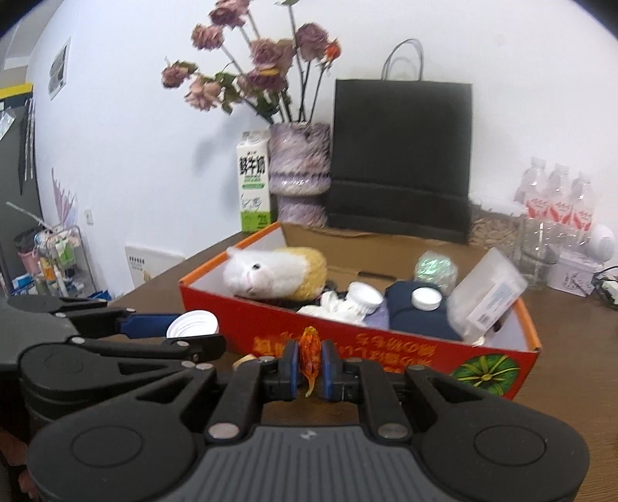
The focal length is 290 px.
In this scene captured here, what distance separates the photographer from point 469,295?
0.26 metres

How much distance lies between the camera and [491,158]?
462mm

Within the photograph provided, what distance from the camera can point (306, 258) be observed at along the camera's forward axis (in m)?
0.31

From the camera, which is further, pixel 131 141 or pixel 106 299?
pixel 106 299

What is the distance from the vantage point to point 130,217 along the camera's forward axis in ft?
3.32

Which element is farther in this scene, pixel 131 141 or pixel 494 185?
pixel 131 141

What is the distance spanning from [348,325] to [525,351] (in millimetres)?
139

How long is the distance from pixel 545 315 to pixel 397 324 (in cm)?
26.5

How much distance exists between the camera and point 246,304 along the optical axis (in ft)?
0.77

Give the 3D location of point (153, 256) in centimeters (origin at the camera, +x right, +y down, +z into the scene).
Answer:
(-61.9, -9.0, 102.2)

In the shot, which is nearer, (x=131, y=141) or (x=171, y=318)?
(x=171, y=318)

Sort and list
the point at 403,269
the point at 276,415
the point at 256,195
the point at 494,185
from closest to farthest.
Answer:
1. the point at 276,415
2. the point at 403,269
3. the point at 494,185
4. the point at 256,195

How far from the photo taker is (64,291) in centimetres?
123.1

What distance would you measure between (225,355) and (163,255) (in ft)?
2.85

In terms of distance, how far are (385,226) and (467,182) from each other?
17.2cm

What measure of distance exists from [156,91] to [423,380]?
1.07 meters

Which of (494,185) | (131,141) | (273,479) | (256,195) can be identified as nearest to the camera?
(273,479)

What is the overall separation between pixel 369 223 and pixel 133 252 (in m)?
1.04

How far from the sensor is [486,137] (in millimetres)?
447

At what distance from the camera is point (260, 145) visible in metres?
0.56

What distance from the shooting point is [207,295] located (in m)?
0.25

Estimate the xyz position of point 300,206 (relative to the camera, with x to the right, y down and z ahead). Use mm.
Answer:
(-18, -147, 567)

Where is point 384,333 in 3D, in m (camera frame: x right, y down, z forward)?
(0.053, 0.039, 0.198)
